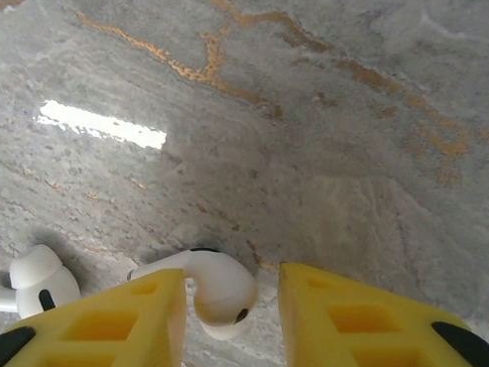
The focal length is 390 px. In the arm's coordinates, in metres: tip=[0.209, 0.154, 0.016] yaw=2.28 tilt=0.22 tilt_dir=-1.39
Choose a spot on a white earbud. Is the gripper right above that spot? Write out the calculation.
White earbud: at (224, 300)
Spot straight below the gripper: (232, 283)
Gap right in the picture ≈ -0.001 m
Gap up in the picture ≈ 0.001 m
Picture right, in the arm's axes = (cos(yaw), sin(yaw)) = (cos(2.28), sin(2.28)) = (-0.651, 0.759)
Picture up, in the arm's axes = (-sin(yaw), cos(yaw)) = (-0.759, -0.651)
Move = gap right * picture right + gap up * picture up = -0.001 * (-0.651, 0.759) + 0.001 * (-0.759, -0.651) = (0.000, -0.001) m
Target = tip + move = (0.209, 0.154) + (0.000, -0.001) = (0.209, 0.153) m
Length of the move = sqrt(0.000^2 + (-0.001)^2) = 0.001 m
Lined up (within 0.02 m)? 0.001 < 0.02, so yes
